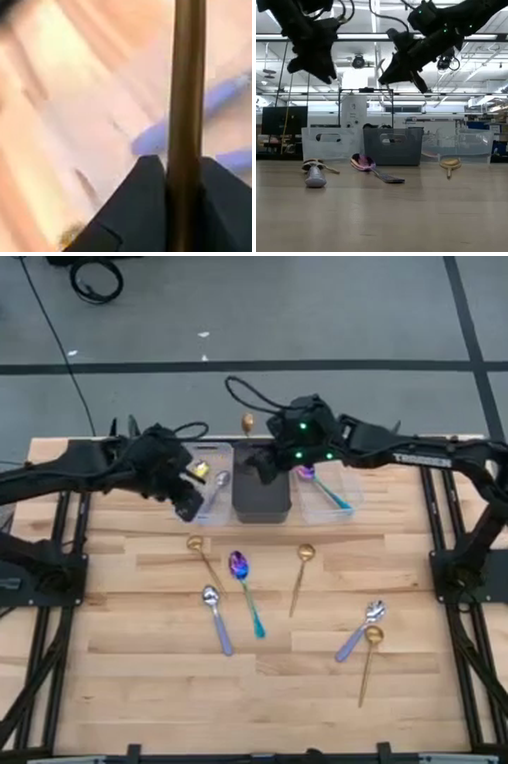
**Question:** Estimate how far from the lens the point at (x=125, y=71) is. (in mm) Roughly is fine.
**Answer:** 406 millimeters

**Question:** Distance from camera to the point at (x=23, y=230): does it exceed 900 millimeters? Yes or no?
**Answer:** no

**Question:** What's nearer the camera in this picture, the point at (x=174, y=248) or the point at (x=219, y=88)?
**Answer:** the point at (x=174, y=248)

**Question:** Is the point at (x=222, y=162) nearer to the camera than the point at (x=217, y=179), or the other way round?
**Answer:** the point at (x=217, y=179)

**Question:** Distance, the point at (x=174, y=248) to the point at (x=125, y=71), in mm? Roughly is fine.
**Answer:** 318 millimeters

**Question:** What distance is the point at (x=240, y=142) from the camera at, in mm? Roughly is fine.
**Answer:** 330 millimeters

